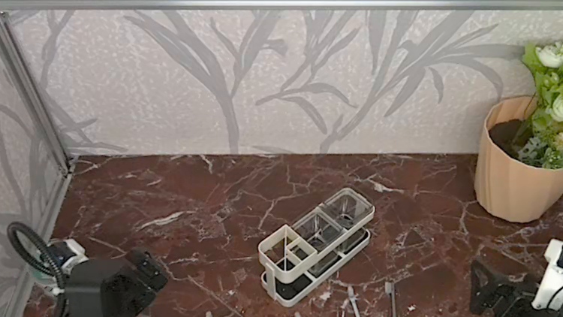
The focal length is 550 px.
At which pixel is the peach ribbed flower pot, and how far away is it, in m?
(507, 185), 1.024 m
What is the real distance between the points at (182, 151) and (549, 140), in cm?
76.7
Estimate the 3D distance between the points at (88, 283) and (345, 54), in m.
0.685
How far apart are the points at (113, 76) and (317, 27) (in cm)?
42.0
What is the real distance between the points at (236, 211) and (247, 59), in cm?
30.6
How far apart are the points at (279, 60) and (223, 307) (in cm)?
48.6
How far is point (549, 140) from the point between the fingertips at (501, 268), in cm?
33.8
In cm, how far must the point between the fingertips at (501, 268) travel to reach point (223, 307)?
48.2
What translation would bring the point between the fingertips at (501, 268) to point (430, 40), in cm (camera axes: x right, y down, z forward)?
-4.3, -40.8, 25.9
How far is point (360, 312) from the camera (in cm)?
98.9
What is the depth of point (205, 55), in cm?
107.8
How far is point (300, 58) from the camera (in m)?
1.082
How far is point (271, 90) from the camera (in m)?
1.144
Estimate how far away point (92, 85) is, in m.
1.125
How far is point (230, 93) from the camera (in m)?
1.146
